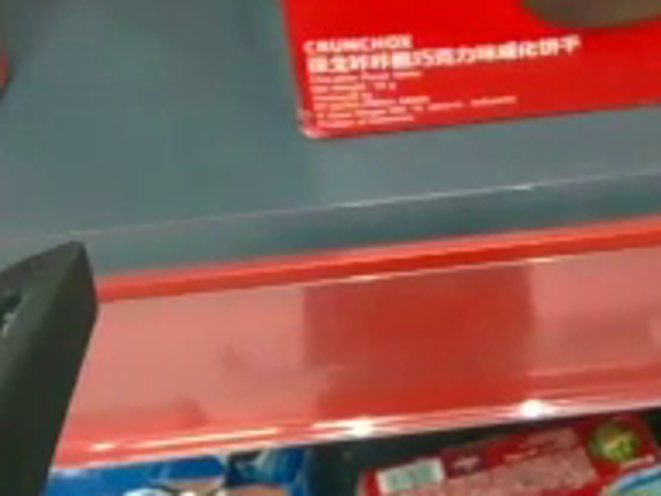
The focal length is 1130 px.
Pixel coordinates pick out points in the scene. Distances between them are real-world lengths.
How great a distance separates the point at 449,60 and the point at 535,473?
1.048 feet

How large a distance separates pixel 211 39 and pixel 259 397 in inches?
3.29

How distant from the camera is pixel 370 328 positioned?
0.216 m

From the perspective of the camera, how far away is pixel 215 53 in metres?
0.255

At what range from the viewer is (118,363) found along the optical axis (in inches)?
8.73

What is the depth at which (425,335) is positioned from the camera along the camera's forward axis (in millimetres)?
216

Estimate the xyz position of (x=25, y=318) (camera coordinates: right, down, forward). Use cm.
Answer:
(-2.9, 0.7, 11.3)

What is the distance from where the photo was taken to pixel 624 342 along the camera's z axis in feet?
0.709

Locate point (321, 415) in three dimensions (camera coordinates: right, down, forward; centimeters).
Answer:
(-0.1, 3.4, 22.5)

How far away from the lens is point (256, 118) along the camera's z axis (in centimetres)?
23.7

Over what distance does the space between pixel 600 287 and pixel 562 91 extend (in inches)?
1.58

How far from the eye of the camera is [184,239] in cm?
21.7

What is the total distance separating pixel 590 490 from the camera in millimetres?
495

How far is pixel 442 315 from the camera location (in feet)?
0.702

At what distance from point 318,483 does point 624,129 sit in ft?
1.243

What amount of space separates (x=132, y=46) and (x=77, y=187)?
0.147 feet

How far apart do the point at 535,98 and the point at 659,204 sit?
0.032 metres

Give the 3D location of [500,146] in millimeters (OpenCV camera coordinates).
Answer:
(34, -20, 222)
